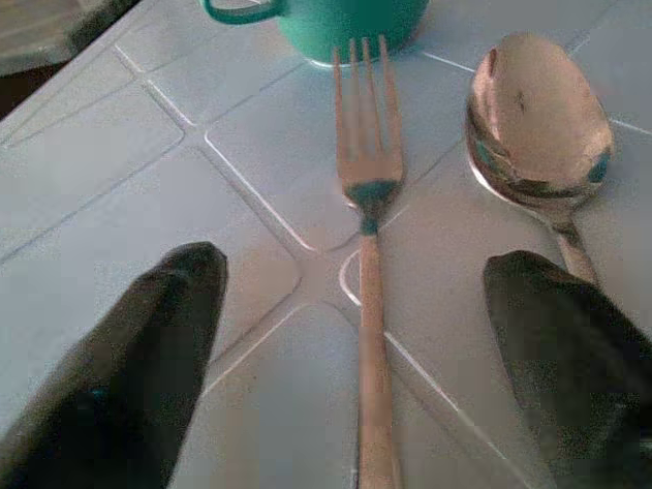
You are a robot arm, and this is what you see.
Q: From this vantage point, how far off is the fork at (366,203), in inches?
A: 5.2 inches or so.
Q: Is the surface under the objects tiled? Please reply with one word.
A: Yes
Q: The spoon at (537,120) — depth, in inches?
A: Maybe 4.8 inches.
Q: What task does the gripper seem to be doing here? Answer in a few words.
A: Reaching for cutlery
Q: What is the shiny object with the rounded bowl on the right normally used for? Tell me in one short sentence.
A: It is normally used for scooping, stirring or eating food.
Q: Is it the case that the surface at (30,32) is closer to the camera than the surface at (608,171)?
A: no
